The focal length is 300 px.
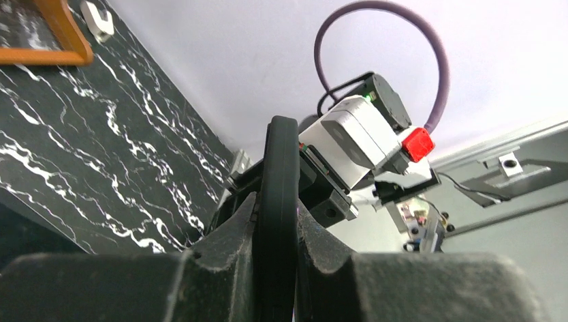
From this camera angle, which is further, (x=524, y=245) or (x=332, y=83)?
(x=524, y=245)

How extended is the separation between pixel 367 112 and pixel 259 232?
114 mm

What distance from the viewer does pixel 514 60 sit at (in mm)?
658

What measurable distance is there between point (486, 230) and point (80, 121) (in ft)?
10.13

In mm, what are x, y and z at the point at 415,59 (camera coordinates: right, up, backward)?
(299, 232, -672)

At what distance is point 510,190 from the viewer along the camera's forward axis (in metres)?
0.73

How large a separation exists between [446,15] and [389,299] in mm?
740

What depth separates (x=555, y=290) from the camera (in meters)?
2.10

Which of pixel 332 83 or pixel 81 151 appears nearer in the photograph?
pixel 81 151

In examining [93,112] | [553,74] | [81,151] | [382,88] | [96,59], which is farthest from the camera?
[553,74]

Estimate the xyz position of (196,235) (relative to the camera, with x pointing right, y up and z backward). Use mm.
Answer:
(-171, -145, -572)

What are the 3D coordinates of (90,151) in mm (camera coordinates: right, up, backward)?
(-296, 15, -442)

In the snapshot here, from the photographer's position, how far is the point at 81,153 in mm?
429

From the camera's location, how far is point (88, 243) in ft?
1.26

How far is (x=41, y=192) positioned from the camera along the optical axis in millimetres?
360

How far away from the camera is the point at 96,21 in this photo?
1.738ft

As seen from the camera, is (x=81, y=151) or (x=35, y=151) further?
(x=81, y=151)

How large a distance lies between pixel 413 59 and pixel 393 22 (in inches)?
3.87

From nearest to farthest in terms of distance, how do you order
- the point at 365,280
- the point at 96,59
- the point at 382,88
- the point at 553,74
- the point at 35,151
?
the point at 365,280 → the point at 382,88 → the point at 35,151 → the point at 96,59 → the point at 553,74

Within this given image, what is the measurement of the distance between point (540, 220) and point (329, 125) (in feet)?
10.24

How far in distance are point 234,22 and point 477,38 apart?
531 millimetres

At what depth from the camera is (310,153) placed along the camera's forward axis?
0.714 ft

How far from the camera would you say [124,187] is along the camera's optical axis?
46.9 centimetres
